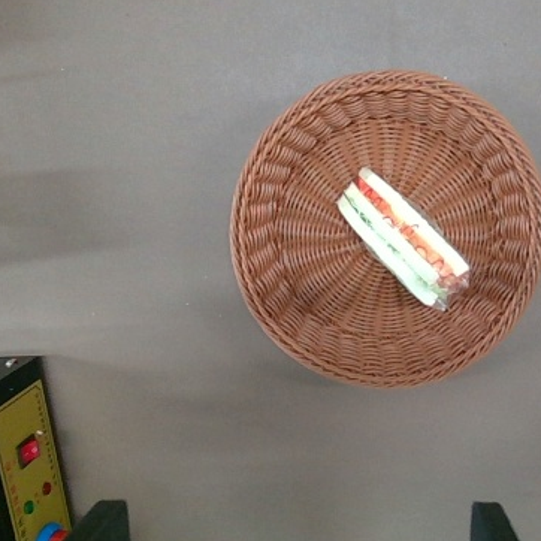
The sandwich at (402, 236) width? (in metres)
approx. 0.054 m
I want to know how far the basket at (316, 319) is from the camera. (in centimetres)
approx. 60.0 cm
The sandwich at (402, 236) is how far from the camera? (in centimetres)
approx. 49.8 cm
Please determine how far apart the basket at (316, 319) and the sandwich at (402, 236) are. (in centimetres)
approx. 14.7 cm
